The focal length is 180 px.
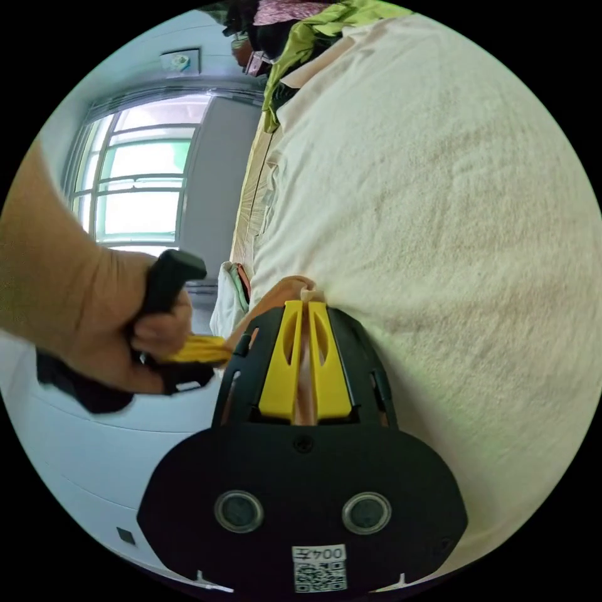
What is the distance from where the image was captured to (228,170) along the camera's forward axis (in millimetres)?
1629

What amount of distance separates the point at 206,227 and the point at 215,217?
0.547ft

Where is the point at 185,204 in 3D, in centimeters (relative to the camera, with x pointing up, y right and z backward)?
(122.6, -140.1, -164.4)

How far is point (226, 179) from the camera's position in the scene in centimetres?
167.6

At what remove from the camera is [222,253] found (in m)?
2.148

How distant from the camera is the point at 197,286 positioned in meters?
2.124

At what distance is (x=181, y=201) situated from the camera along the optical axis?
161.1 cm

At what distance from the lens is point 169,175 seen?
55.30 inches

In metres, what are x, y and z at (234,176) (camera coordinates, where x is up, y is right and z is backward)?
(1.561, -0.821, -1.692)

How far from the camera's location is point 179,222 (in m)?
1.732

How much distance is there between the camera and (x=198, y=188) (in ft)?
5.265

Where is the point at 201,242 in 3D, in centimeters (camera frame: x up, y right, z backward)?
(82.4, -129.0, -196.2)

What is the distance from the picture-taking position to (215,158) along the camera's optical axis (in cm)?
148.5

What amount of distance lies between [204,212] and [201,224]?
6.05 inches
